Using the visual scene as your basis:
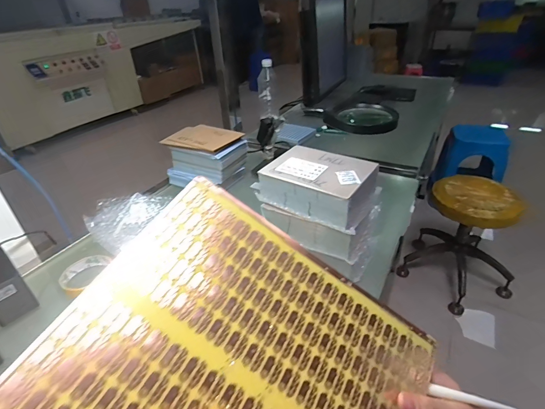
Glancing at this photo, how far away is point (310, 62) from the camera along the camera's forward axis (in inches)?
41.83

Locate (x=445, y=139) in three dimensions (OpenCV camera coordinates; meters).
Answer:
(0.963, -0.362, 1.778)

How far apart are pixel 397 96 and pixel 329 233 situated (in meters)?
1.083

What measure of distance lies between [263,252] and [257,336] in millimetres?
73

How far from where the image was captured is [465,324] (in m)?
1.374

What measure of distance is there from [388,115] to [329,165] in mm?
293

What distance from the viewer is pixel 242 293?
0.270 metres

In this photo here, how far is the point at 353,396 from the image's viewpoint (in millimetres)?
261

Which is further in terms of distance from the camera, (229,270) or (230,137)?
(230,137)

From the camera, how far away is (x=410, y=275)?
4.699ft

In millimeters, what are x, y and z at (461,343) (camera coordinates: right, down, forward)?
(827, 605, 1392)

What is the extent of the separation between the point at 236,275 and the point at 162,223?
77 millimetres

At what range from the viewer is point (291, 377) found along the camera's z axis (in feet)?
0.830

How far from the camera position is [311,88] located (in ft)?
3.592

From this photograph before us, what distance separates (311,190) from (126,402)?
326mm

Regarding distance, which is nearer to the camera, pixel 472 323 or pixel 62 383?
pixel 62 383

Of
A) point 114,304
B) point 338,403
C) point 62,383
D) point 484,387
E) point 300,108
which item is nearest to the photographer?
point 62,383

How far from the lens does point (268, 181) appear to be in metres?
0.494

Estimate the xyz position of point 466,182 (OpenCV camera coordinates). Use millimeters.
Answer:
(793, -91, 1303)

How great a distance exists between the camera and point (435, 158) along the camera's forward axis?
1852 millimetres

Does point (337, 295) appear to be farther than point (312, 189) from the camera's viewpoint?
No

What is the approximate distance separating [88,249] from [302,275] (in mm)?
507

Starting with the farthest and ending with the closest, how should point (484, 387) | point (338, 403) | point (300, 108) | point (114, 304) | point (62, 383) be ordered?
1. point (484, 387)
2. point (300, 108)
3. point (338, 403)
4. point (114, 304)
5. point (62, 383)
